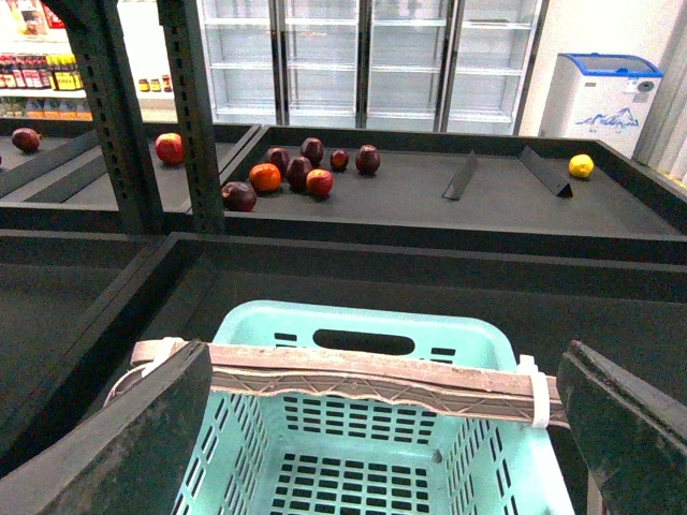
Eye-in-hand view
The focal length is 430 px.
(1) Please compute the straight-line distance between the spot at pixel x=178, y=486 and the spot at pixel x=409, y=385. Answer in centimeters.
Solution: 15.8
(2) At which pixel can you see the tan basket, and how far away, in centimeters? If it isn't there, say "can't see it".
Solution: can't see it
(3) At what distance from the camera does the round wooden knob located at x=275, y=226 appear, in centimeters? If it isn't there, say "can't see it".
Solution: can't see it
